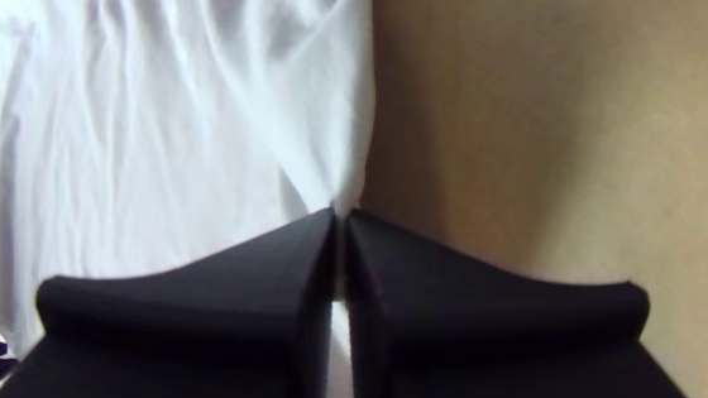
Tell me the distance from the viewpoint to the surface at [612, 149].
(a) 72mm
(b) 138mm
b
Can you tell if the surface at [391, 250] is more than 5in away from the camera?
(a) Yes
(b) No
b
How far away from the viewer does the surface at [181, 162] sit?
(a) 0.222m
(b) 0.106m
a
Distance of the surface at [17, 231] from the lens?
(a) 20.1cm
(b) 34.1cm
b
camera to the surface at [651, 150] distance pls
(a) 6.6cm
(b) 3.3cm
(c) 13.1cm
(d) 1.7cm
c
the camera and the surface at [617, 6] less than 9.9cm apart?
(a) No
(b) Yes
a
